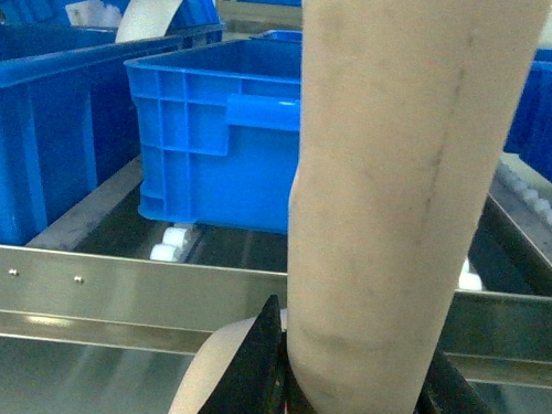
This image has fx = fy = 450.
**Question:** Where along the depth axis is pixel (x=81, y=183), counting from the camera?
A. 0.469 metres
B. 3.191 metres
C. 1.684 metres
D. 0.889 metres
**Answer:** A.

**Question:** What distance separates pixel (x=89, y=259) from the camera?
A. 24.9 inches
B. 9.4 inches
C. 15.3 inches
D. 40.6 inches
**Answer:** C.

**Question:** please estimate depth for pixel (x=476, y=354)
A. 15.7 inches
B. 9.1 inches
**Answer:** A.

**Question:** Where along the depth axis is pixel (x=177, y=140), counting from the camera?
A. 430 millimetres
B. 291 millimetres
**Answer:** A.

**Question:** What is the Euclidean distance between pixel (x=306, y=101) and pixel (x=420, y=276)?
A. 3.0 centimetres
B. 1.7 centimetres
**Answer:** A.

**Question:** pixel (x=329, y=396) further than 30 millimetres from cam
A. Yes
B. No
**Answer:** A.

